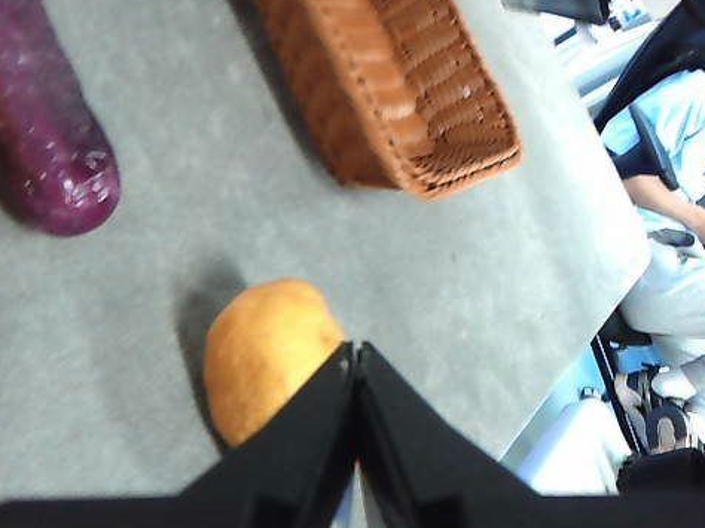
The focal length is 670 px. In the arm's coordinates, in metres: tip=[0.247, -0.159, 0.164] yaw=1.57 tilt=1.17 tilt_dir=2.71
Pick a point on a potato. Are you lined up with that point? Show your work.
Potato: at (262, 347)
Going straight down, the gripper lands at: (31, 509)
Offset right in the picture ≈ 0.053 m
Offset up in the picture ≈ 0.060 m
Picture right, in the arm's axes = (cos(yaw), sin(yaw)) = (cos(1.57), sin(1.57)) = (0.001, 1.000)
Picture up, in the arm's axes = (-sin(yaw), cos(yaw)) = (-1.000, 0.001)
Move = offset right × picture right + offset up × picture up = 0.053 × (0.001, 1.000) + 0.060 × (-1.000, 0.001) = (-0.060, 0.053) m
Target = tip + move = (0.247, -0.159) + (-0.060, 0.053) = (0.187, -0.106) m
Distance to move = √((-0.060)² + 0.053²) = 0.080 m
Lined up (within 0.02 m)? 0.080 ≥ 0.02, so no
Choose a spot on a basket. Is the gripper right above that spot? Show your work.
Basket: at (374, 49)
Going straight down, the gripper lands at: (31, 509)
Offset right in the picture ≈ 0.144 m
Offset up in the picture ≈ 0.332 m
Picture right, in the arm's axes = (cos(yaw), sin(yaw)) = (cos(1.57), sin(1.57)) = (0.001, 1.000)
Picture up, in the arm's axes = (-sin(yaw), cos(yaw)) = (-1.000, 0.001)
Move = offset right × picture right + offset up × picture up = 0.144 × (0.001, 1.000) + 0.332 × (-1.000, 0.001) = (-0.332, 0.144) m
Target = tip + move = (0.247, -0.159) + (-0.332, 0.144) = (-0.085, -0.015) m
Distance to move = √((-0.332)² + 0.144²) = 0.362 m
Lined up (within 0.02 m)? 0.362 ≥ 0.02, so no
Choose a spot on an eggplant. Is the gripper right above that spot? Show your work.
Eggplant: at (18, 79)
Going straight down, the gripper lands at: (31, 509)
Offset right in the picture ≈ -0.057 m
Offset up in the picture ≈ 0.126 m
Picture right, in the arm's axes = (cos(yaw), sin(yaw)) = (cos(1.57), sin(1.57)) = (0.001, 1.000)
Picture up, in the arm's axes = (-sin(yaw), cos(yaw)) = (-1.000, 0.001)
Move = offset right × picture right + offset up × picture up = -0.057 × (0.001, 1.000) + 0.126 × (-1.000, 0.001) = (-0.126, -0.057) m
Target = tip + move = (0.247, -0.159) + (-0.126, -0.057) = (0.121, -0.216) m
Distance to move = √((-0.126)² + (-0.057)²) = 0.138 m
Lined up (within 0.02 m)? 0.138 ≥ 0.02, so no
